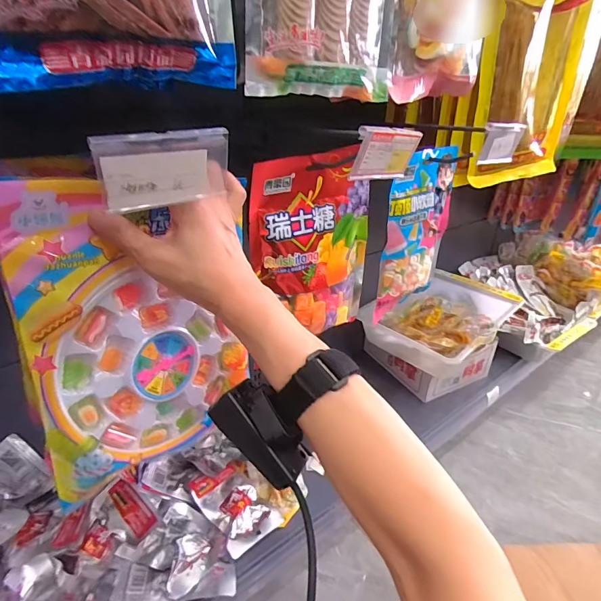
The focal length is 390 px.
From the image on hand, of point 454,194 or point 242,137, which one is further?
point 454,194

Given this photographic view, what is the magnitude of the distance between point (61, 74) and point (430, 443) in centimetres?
86.3

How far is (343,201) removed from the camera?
45.1 centimetres

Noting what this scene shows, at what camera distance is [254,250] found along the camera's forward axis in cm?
40.4

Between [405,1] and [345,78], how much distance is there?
0.135 metres

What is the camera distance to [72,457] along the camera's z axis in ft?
0.955

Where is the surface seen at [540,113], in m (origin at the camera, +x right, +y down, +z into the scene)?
(0.376, -0.293, 0.615)

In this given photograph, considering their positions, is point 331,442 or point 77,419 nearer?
point 331,442

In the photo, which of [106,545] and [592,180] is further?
[592,180]

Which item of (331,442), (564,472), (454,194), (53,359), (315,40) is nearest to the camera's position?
(331,442)

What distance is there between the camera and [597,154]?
0.899 metres

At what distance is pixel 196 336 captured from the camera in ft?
1.165

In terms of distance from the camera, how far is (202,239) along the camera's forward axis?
26.5 cm

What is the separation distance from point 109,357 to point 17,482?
0.431m

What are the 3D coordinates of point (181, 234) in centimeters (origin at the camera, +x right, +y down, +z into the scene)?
(-8.0, -4.4, 26.4)

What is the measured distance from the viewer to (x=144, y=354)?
32.0 centimetres

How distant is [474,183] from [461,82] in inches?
6.14

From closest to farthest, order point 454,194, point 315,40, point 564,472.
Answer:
point 315,40
point 564,472
point 454,194

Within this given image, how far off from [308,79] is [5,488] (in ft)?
2.203

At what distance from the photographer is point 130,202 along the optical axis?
233 mm

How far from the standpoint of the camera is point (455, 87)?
0.520m

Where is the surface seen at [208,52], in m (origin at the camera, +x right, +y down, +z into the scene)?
(-0.068, -0.185, 0.292)

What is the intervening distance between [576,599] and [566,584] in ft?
0.065
